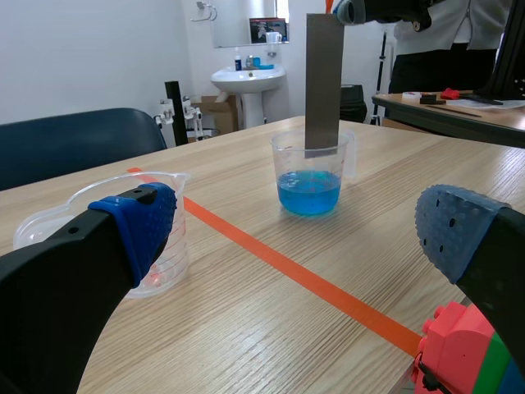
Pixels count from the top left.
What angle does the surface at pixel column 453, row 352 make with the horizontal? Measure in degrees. 77 degrees
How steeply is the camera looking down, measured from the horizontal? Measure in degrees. 25 degrees
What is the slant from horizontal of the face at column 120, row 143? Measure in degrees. 61 degrees
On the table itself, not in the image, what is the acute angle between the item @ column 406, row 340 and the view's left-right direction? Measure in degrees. 49 degrees
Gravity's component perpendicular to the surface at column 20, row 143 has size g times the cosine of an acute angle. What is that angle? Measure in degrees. 65 degrees
